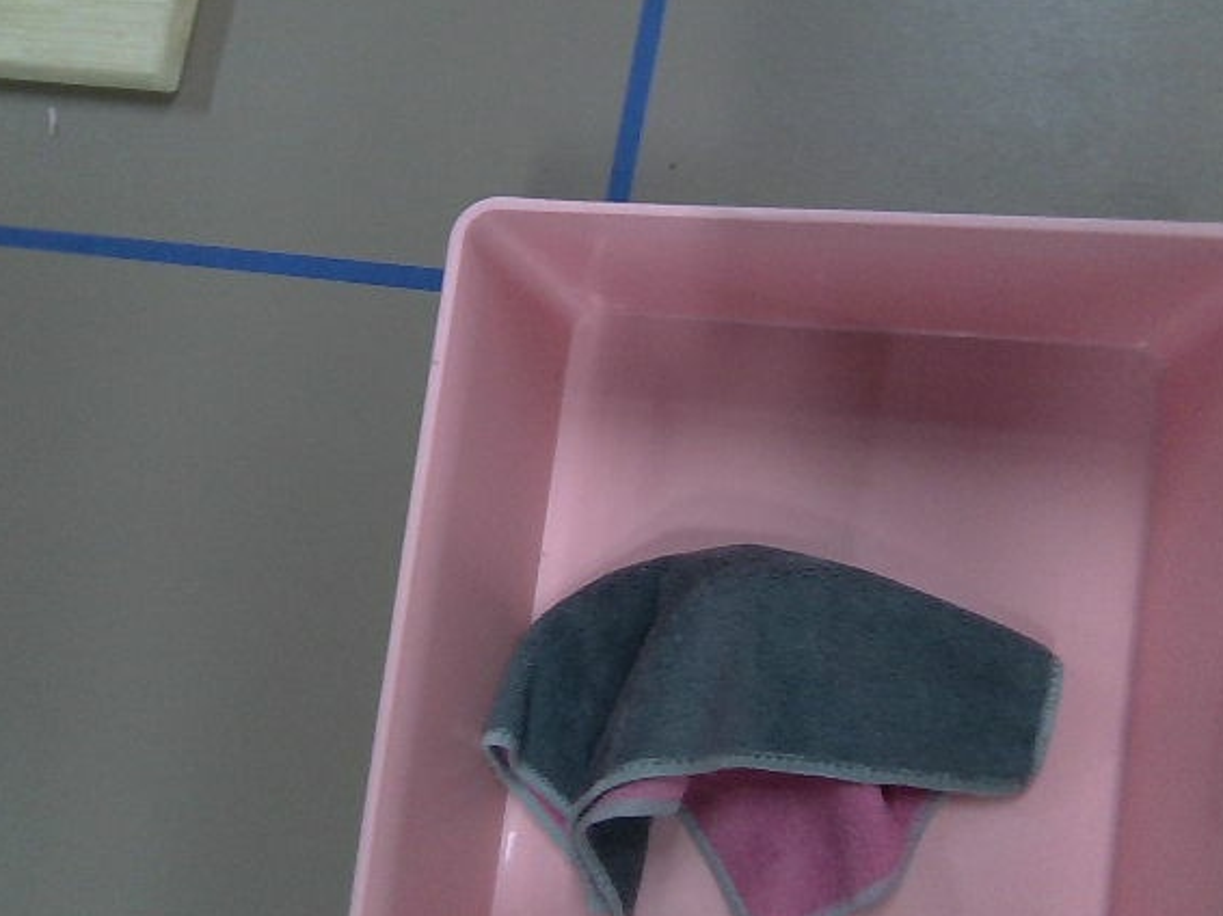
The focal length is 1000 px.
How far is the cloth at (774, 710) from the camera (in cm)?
35.7
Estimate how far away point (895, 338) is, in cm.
38.1
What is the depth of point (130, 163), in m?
0.485
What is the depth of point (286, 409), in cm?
45.1
